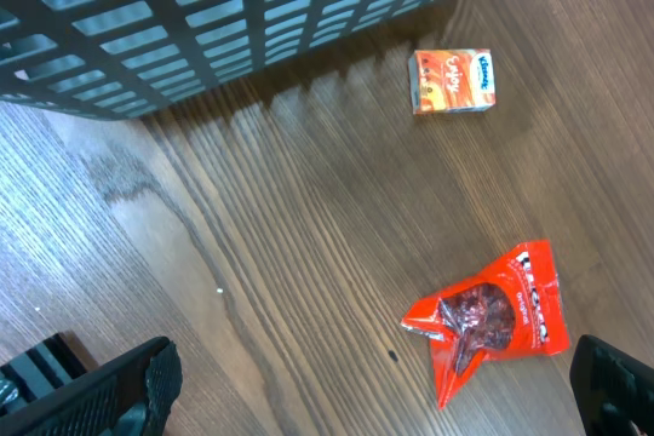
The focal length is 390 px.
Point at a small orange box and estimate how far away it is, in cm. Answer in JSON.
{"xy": [452, 73], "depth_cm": 34.6}
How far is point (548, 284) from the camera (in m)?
0.38
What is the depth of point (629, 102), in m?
0.42
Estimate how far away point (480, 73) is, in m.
0.35
